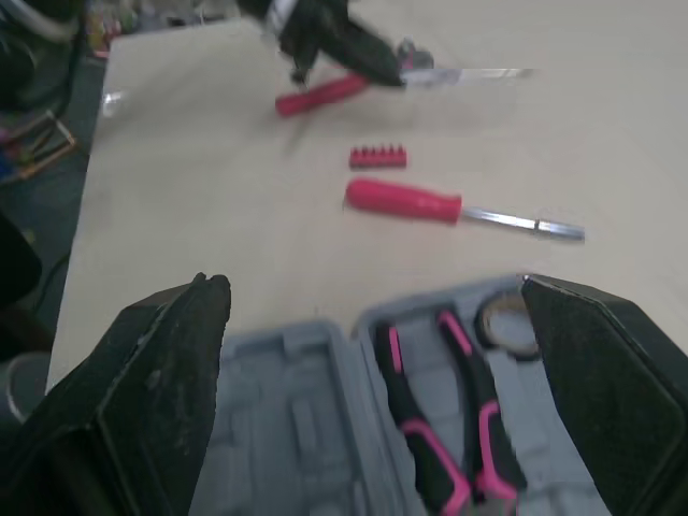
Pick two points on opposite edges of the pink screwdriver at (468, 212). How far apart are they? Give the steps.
Real size ≈ 17.3 cm
Endpoints: (346, 190), (584, 234)
Apparent size = √((584 - 346)² + (234 - 190)²) = 242 px
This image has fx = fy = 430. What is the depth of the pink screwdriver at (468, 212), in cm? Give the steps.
Depth = focal length · real size / apparent size = 430 · 17.3 / 242 = 30.7 cm
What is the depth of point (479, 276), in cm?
28.0
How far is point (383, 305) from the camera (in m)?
0.256
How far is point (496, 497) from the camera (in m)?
0.187
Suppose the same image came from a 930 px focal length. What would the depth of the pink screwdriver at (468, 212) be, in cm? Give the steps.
Depth = focal length · real size / apparent size = 930 · 17.3 / 242 = 66.5 cm
